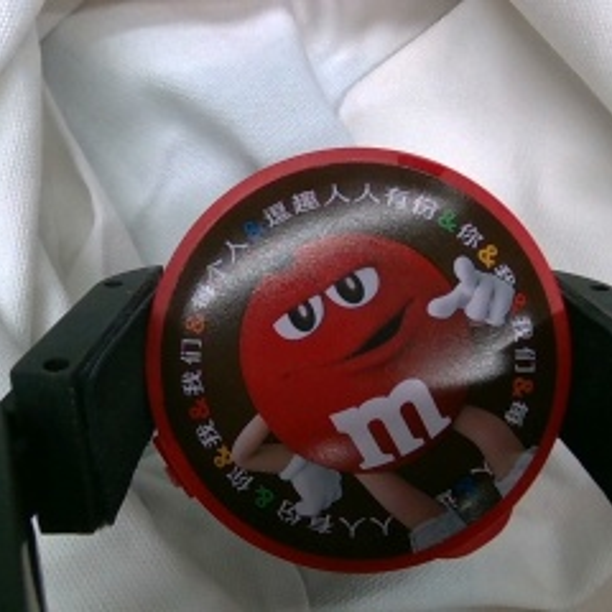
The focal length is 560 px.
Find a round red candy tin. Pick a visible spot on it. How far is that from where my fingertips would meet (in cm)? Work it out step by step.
Where the fingertips would meet: pixel (361, 343), depth ≈ 11.4 cm
Round red candy tin: pixel (360, 327), depth ≈ 7.8 cm
Forward = object depth − fingertip depth = 7.8 − 11.4 = -3.6 cm
Right of the fingertips ≈ -0.3 cm
Down from the fingertips ≈ -0.4 cm
Total distance = √(forward² + right² + down²) = √((-3.6)² + (-0.3)² + (-0.4)²) = 3.6 cm
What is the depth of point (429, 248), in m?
0.08
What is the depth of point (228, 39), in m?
0.16
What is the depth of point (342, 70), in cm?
16.5
